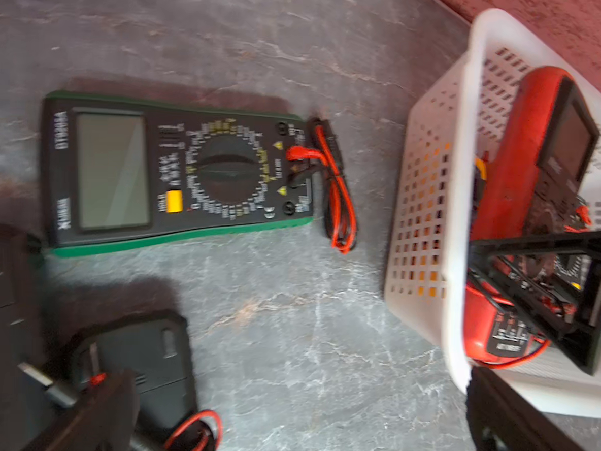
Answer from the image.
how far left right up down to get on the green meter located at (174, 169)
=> Left 7.7 cm, then up 0.4 cm
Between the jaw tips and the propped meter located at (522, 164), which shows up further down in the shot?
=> The jaw tips
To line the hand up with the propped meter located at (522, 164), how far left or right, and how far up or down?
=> Right 14.4 cm, then up 0.3 cm
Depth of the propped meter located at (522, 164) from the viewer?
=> Around 22.2 cm
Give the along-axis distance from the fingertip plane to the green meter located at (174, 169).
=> Around 13.4 cm
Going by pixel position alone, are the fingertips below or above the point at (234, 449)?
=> Above
